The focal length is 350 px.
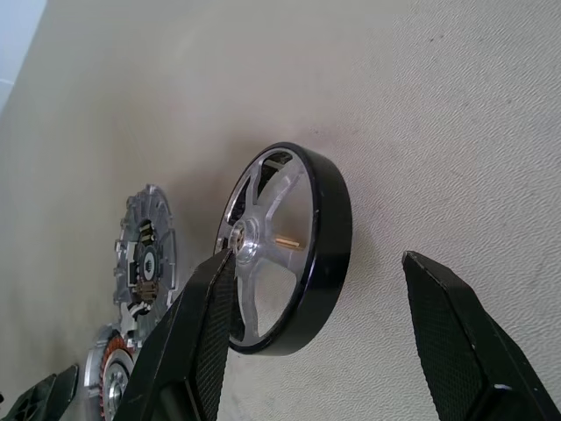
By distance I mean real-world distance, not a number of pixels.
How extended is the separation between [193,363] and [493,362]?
0.187ft

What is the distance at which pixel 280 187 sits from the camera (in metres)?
0.142

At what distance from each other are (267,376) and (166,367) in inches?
4.31

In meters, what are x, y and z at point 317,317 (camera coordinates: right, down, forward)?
(0.013, 0.034, 0.109)

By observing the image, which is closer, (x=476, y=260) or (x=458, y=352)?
(x=458, y=352)

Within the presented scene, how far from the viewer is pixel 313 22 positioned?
17.0 cm

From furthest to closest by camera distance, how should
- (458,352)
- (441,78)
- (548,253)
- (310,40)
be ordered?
(310,40) → (441,78) → (548,253) → (458,352)

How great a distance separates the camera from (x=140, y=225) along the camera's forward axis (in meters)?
0.200

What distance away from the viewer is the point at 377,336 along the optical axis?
12.8cm

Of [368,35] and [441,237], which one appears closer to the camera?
[441,237]

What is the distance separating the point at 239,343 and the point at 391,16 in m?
0.145

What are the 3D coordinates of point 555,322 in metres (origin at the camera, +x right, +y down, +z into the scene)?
(0.080, 0.032, 0.098)

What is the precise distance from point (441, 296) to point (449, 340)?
0.010 meters

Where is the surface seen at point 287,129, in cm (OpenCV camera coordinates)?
(0.6, -4.0, 17.2)

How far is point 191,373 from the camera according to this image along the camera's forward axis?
0.208 feet

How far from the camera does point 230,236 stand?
0.157 meters

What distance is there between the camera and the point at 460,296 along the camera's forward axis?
7.9cm

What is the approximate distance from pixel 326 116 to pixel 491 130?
0.221 ft

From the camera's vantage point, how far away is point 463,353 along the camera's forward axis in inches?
2.76

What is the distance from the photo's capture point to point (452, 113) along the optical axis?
0.407 ft

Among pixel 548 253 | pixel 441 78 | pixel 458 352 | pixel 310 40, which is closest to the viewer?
pixel 458 352

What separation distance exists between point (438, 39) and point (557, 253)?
3.39 inches

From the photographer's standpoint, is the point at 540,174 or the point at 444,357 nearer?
the point at 444,357
